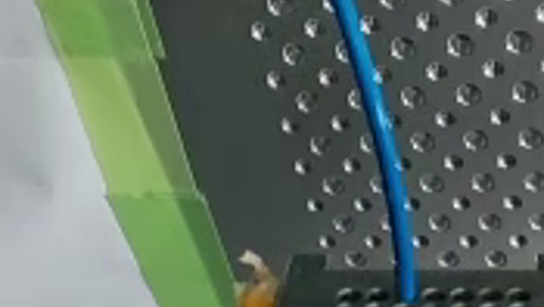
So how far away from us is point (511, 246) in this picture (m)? 0.36 meters
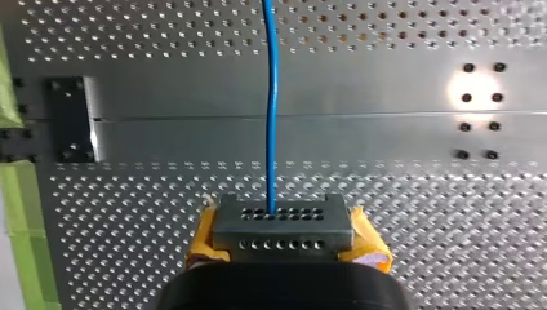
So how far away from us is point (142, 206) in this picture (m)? 0.47 meters
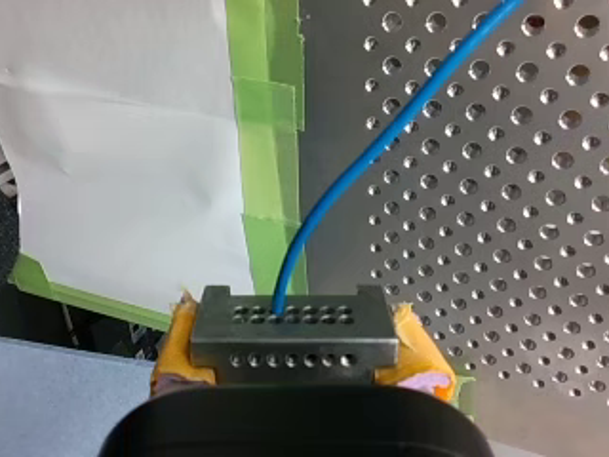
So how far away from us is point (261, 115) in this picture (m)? 0.32 meters
